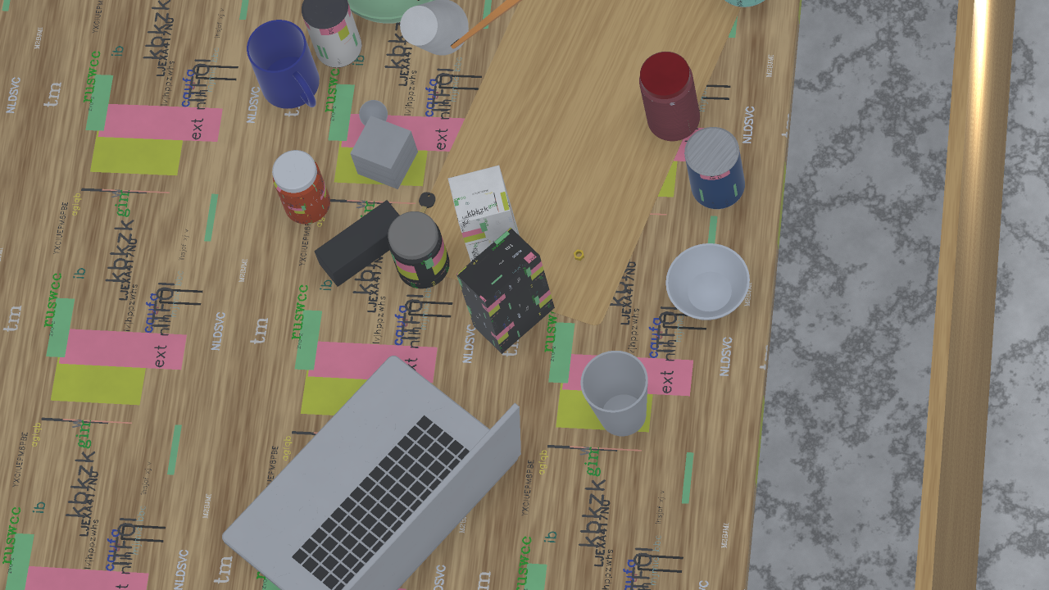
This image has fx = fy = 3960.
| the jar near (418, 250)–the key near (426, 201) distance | 0.16 meters. |
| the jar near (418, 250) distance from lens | 5.32 meters. |
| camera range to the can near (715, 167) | 5.31 meters. |
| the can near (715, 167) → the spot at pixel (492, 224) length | 0.31 meters. |
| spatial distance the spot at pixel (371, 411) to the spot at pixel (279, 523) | 0.20 meters. |
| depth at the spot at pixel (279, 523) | 5.28 meters. |
